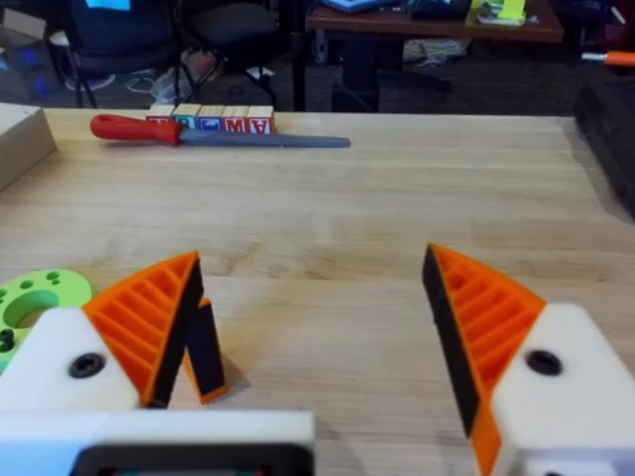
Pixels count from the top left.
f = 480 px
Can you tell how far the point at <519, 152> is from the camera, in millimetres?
568 mm
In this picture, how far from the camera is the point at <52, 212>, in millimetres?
473 mm
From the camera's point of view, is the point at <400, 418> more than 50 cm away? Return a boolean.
False
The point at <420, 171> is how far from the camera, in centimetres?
53.6 cm
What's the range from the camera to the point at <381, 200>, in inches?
19.4 in
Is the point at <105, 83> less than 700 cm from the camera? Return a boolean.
True
